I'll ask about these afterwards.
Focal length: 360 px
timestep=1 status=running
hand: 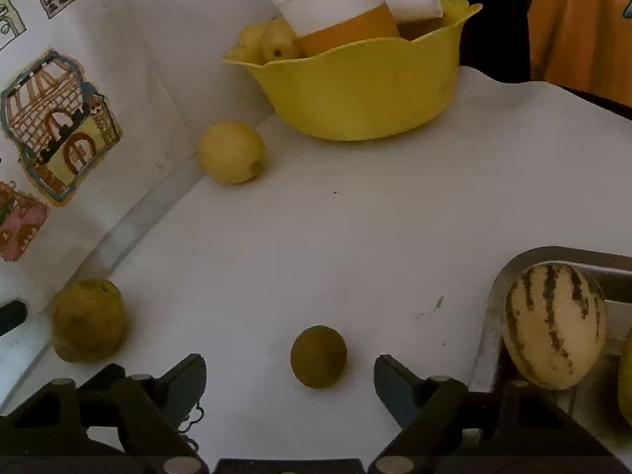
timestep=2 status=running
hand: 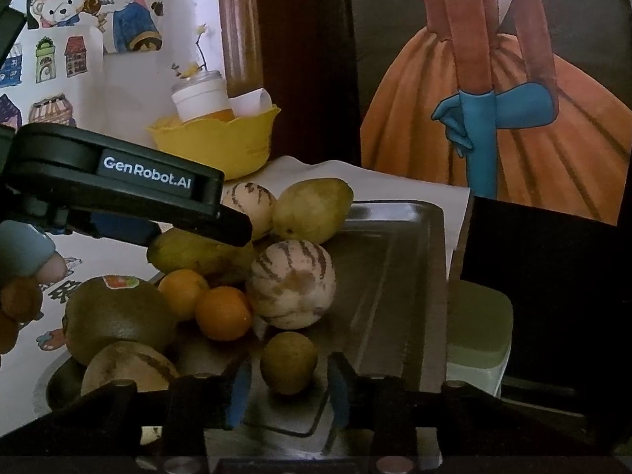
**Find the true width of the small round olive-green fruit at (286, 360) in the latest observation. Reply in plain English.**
I'd estimate 2.6 cm.

